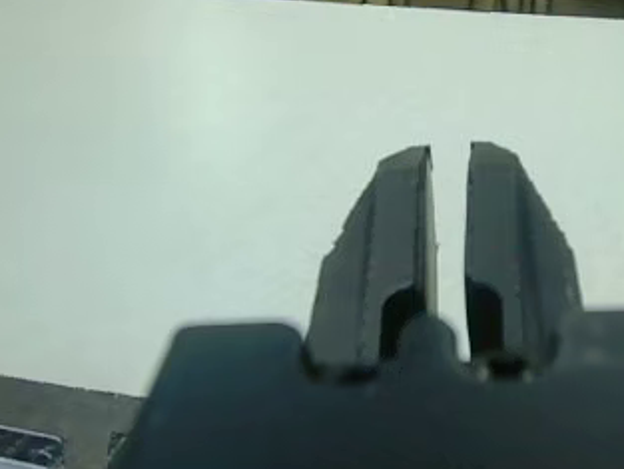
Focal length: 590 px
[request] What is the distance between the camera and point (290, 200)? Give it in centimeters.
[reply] That's 32 centimeters.
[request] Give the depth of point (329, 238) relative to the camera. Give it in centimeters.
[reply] Looks like 29 centimeters.
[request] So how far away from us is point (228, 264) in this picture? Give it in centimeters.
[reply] I'd estimate 29 centimeters.
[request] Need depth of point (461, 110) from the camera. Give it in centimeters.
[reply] 39 centimeters.
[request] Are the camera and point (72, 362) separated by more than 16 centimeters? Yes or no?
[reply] yes
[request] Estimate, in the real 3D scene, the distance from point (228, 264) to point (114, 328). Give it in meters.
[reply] Roughly 0.05 meters in a straight line.
